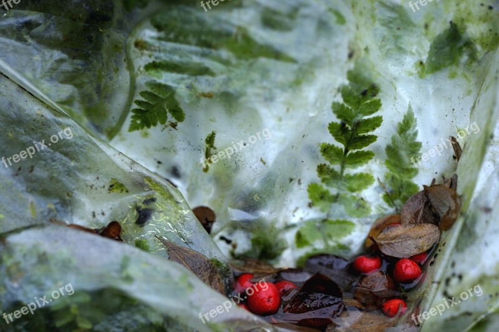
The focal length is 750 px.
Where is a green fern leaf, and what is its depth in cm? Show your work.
Location: (351, 147)
Edge pixels: (326, 209), (361, 70)
Size in the image = sqrt((361 - 326)**2 + (209 - 70)**2) = 143 px
True size ~ 5.0 cm
Depth = focal length * true size / size in the image = 750 * 5.0 / 143 = 26.2 cm
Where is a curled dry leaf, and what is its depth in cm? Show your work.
Location: (195, 264)
Edge pixels: (156, 235), (223, 286)
Size in the image = sqrt((223 - 156)**2 + (286 - 235)**2) = 84 px
True size ~ 2.6 cm
Depth = focal length * true size / size in the image = 750 * 2.6 / 84 = 23.2 cm
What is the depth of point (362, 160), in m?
0.255
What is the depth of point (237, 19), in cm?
28.7
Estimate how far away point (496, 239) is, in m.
0.217
